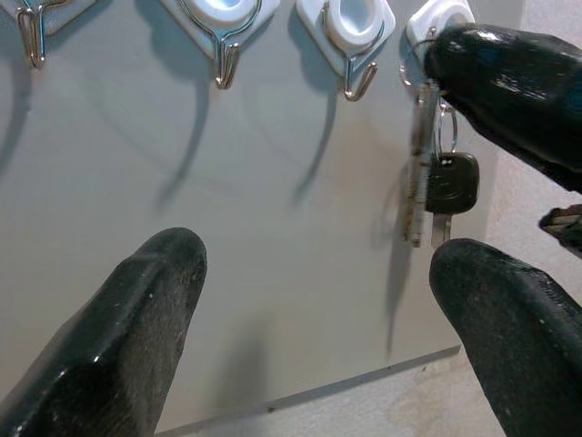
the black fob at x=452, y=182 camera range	20.4 cm
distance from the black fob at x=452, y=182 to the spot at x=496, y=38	11.1 cm
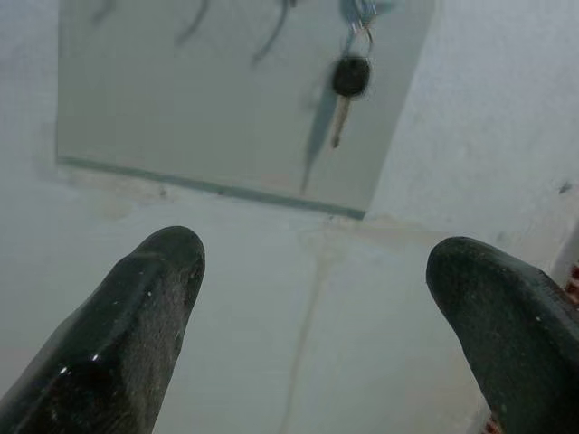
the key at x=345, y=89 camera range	32.5 cm
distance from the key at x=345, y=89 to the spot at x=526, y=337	29.2 cm
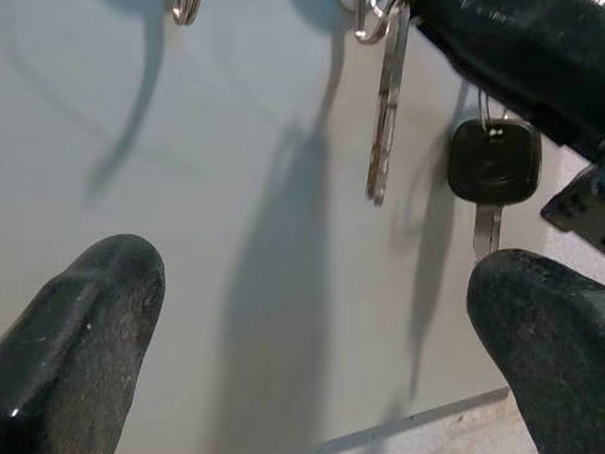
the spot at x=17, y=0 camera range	11.6 cm
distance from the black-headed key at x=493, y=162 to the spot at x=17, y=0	16.8 cm
